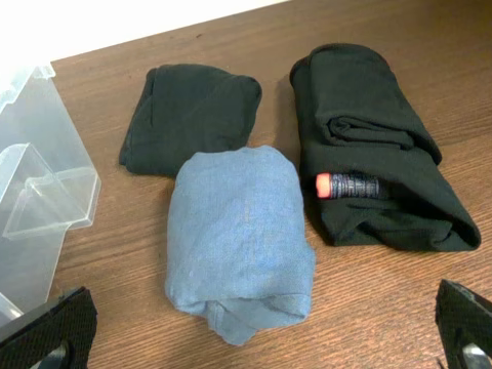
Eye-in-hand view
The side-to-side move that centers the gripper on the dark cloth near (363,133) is 0.085 m right.
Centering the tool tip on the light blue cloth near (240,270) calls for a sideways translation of 0.007 m left.
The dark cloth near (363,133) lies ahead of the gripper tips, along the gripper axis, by 0.180 m.
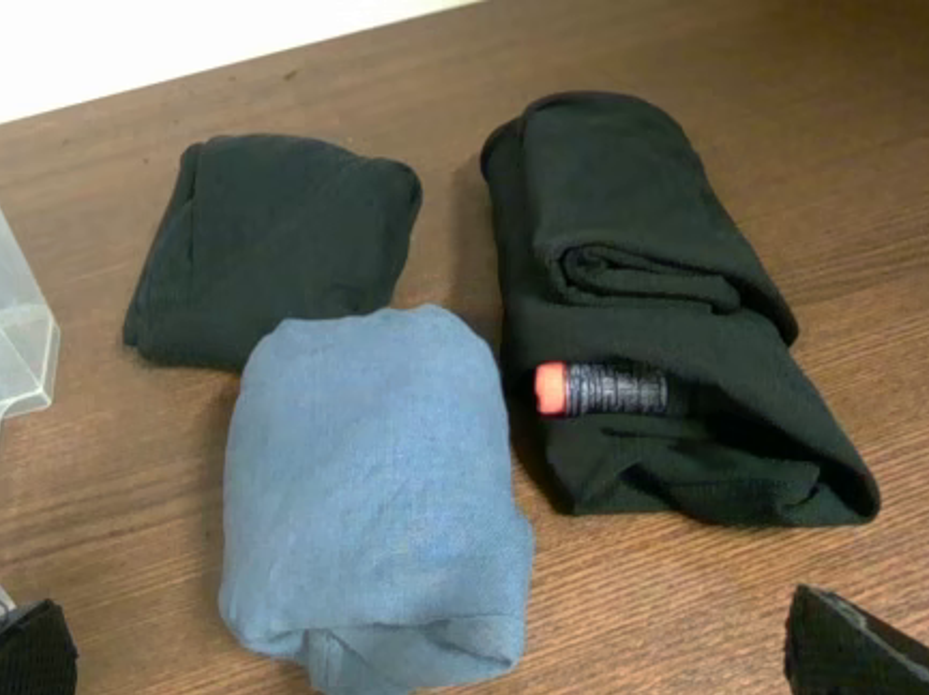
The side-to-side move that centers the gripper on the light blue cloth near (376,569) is 0.007 m left.
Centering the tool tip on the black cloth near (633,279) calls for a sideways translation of 0.085 m right.
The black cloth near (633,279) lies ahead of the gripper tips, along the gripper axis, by 0.179 m.
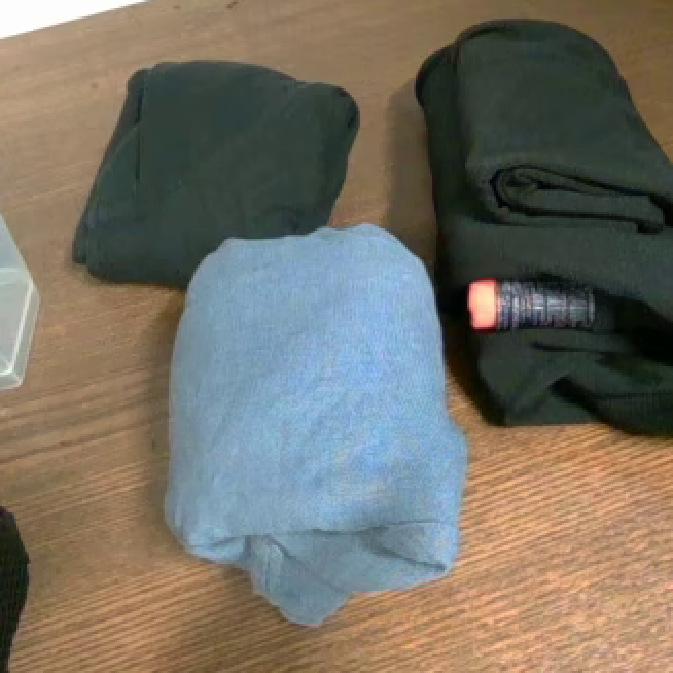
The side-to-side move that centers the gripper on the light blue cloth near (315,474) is 0.007 m left.
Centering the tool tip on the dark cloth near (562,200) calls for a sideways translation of 0.086 m right.
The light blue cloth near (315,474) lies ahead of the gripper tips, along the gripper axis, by 0.075 m.
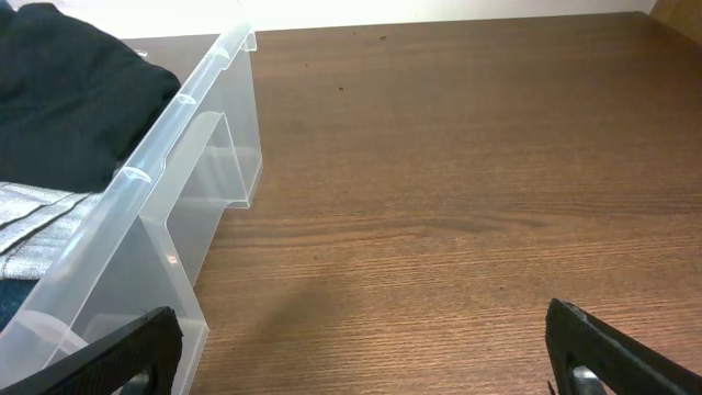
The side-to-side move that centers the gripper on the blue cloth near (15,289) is 0.158 m left.
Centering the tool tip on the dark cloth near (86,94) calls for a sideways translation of 0.161 m left.
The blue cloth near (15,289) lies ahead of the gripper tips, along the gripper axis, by 0.061 m.
